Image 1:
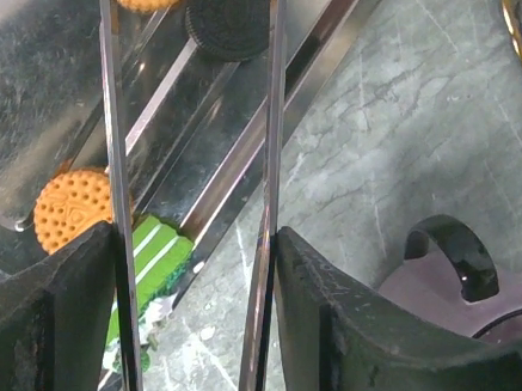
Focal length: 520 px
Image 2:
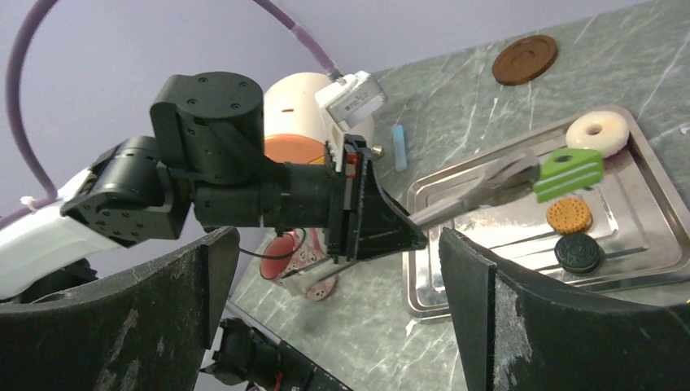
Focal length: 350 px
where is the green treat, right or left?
Right.

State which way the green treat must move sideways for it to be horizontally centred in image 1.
Right.

